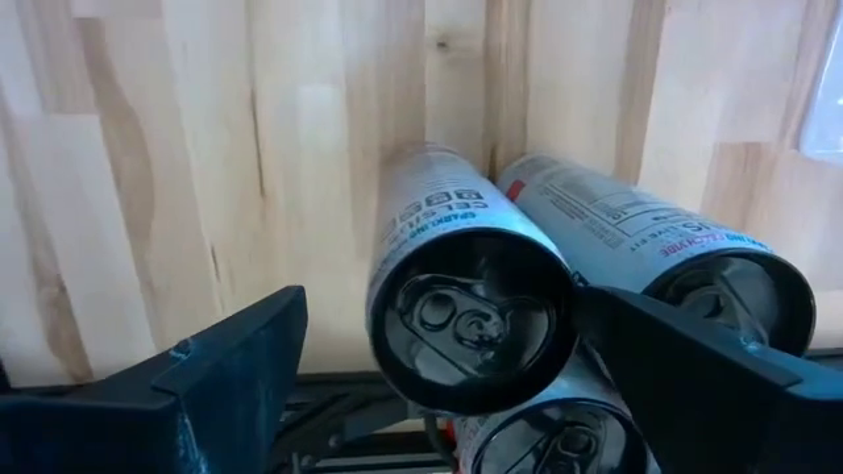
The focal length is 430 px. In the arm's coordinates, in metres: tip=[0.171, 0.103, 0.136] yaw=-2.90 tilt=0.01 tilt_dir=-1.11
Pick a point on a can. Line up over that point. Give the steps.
Can: pixel (472, 336)
Where the gripper would land: (460, 309)
Error right in the image ≈ 0.003 m
Error up in the image ≈ -0.008 m
Image right, in the arm's axes = (cos(yaw), sin(yaw)) = (cos(-2.90), sin(-2.90)) = (-0.971, -0.239)
Image up, in the arm's axes = (-sin(yaw), cos(yaw)) = (0.239, -0.971)
Move = error right · image right + error up · image up = 0.003 · (-0.971, -0.239) + (-0.008) · (0.239, -0.971) = (-0.005, 0.007) m
New position = tip + move = (0.171, 0.103) + (-0.005, 0.007) = (0.166, 0.110) m
Length of the move = √((-0.005)² + 0.007²) = 0.009 m
Lined up before moving (within 0.02 m)? 0.009 < 0.02, so yes
